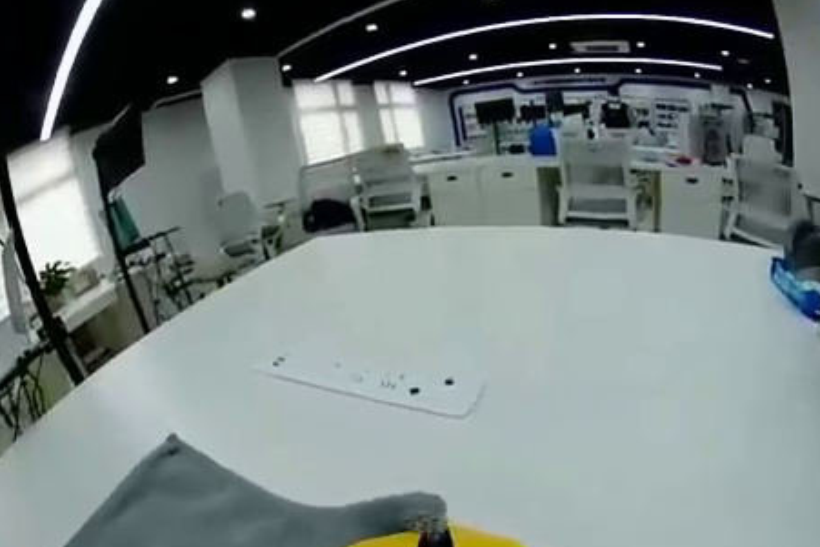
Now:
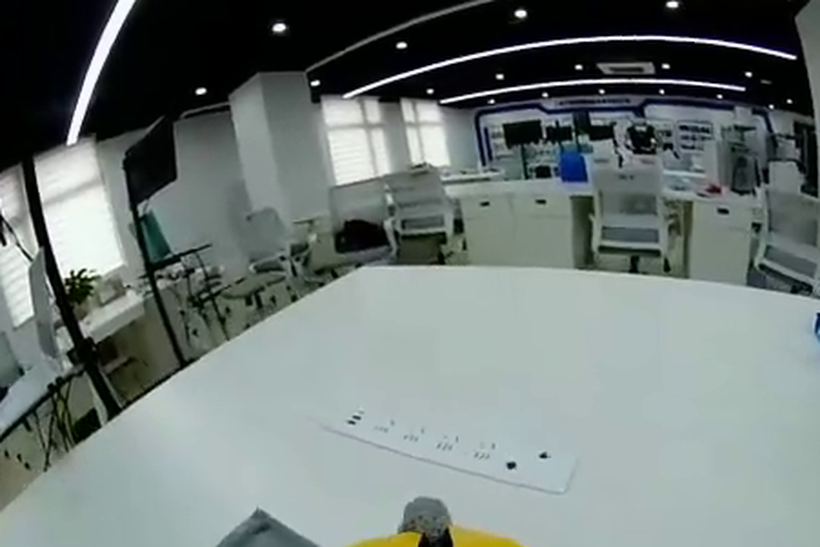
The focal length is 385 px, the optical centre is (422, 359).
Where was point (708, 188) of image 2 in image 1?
[677, 159]
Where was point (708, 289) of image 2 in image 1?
[657, 240]
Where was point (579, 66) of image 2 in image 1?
[552, 45]
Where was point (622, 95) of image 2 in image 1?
[598, 74]
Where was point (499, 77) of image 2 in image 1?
[472, 57]
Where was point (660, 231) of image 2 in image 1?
[628, 202]
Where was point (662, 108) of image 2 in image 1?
[638, 87]
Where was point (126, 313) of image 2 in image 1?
[98, 300]
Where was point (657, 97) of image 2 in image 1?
[632, 76]
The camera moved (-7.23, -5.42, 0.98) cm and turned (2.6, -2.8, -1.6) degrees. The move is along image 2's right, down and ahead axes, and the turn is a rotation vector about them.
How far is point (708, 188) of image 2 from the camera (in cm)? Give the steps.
Match in image 1: (677, 159)
Lens distortion: too large to triangulate
Estimated depth ~ 185.7 cm
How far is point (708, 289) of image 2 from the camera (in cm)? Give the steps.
Match in image 1: (657, 240)
Lens distortion: too large to triangulate
Estimated depth ~ 60.5 cm
